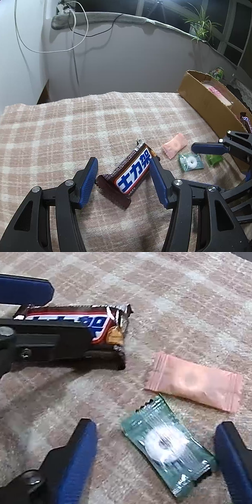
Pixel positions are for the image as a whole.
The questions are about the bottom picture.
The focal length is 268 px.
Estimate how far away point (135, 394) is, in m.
0.133
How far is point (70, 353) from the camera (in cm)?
12.7
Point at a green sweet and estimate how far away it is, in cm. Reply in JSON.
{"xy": [169, 454], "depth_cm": 11.2}
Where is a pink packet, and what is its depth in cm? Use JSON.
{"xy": [195, 386], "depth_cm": 13.1}
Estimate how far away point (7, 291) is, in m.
0.139
